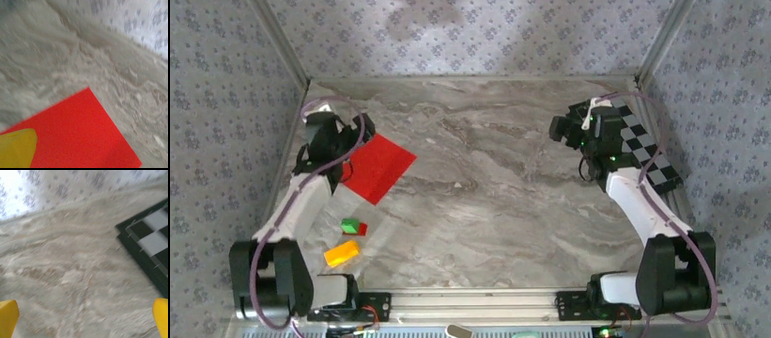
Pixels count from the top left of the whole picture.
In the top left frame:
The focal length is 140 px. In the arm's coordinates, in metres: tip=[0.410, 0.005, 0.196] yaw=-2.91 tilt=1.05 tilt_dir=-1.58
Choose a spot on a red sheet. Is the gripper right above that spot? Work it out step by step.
Red sheet: at (76, 136)
Where the gripper would land: (65, 155)
Offset right in the image ≈ 0.015 m
Offset up in the image ≈ 0.031 m
Image right, in the arm's axes = (cos(yaw), sin(yaw)) = (cos(-2.91), sin(-2.91)) = (-0.973, -0.230)
Image up, in the arm's axes = (-sin(yaw), cos(yaw)) = (0.230, -0.973)
Move = offset right × image right + offset up × image up = 0.015 × (-0.973, -0.230) + 0.031 × (0.230, -0.973) = (-0.007, -0.034) m
Goal = tip + move = (0.410, 0.005) + (-0.007, -0.034) = (0.403, -0.029) m
Length of the move = √((-0.007)² + (-0.034)²) = 0.035 m
Lined up (within 0.02 m)? 0.035 ≥ 0.02, so no
